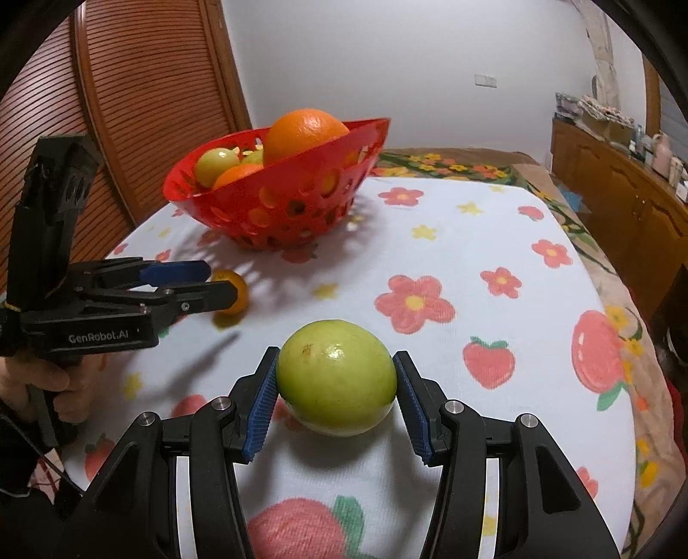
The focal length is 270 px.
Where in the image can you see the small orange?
(241, 302)

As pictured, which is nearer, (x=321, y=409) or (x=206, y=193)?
(x=321, y=409)

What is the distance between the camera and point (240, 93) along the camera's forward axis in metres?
1.707

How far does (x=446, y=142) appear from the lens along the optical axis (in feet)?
5.741

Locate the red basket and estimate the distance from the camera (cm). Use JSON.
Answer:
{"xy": [293, 211], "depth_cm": 19.6}

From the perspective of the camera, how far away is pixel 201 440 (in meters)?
0.058

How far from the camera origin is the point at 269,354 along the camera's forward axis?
11.0 centimetres

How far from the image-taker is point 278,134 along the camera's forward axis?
178mm

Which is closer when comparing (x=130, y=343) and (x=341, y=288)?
(x=130, y=343)

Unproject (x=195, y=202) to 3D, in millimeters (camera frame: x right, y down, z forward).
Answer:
(-104, -61, 167)

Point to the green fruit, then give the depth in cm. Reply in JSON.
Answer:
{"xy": [336, 379], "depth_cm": 8.7}

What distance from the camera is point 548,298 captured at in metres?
0.158

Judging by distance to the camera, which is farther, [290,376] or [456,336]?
[456,336]

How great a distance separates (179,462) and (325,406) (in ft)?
0.384

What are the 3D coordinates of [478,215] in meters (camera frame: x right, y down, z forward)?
(0.153, -0.076, 0.251)

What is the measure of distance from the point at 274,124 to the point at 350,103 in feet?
6.589

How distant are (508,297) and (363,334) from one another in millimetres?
134

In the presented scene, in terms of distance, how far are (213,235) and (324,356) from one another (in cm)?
28.3

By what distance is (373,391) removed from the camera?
9.0 centimetres

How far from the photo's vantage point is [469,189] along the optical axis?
29.5cm
